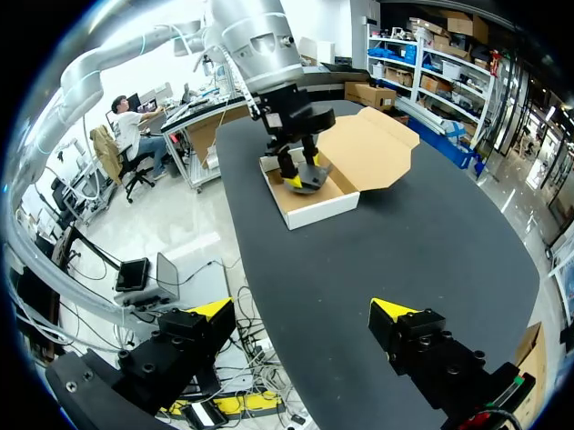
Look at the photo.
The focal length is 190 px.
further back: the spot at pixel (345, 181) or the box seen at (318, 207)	the spot at pixel (345, 181)
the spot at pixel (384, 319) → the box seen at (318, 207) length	10.2 inches
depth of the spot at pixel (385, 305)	3.4 inches
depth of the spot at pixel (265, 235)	13.7 inches
